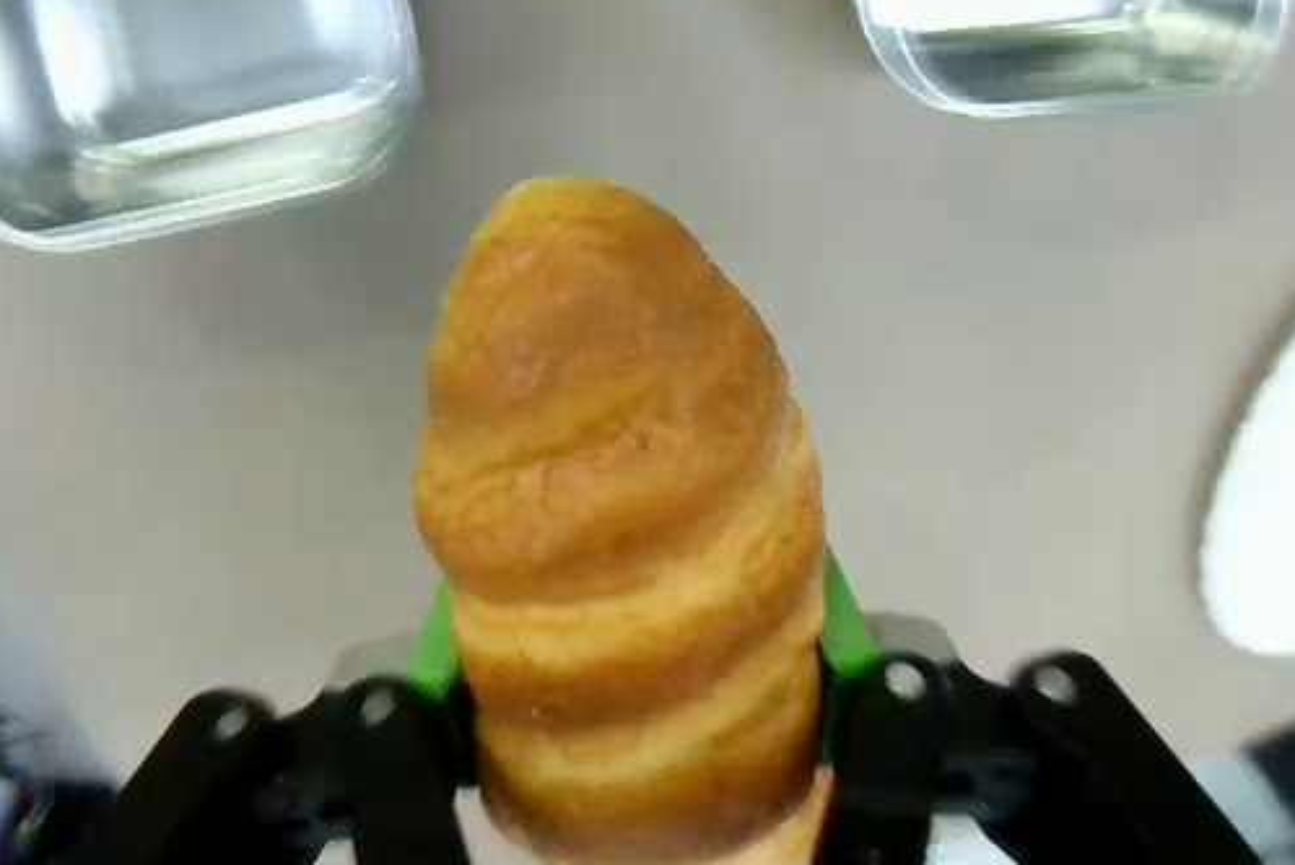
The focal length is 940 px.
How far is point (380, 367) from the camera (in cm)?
29.3
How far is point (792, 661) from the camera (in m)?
0.10
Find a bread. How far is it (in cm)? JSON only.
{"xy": [616, 492], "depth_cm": 9.7}
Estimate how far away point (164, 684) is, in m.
0.35
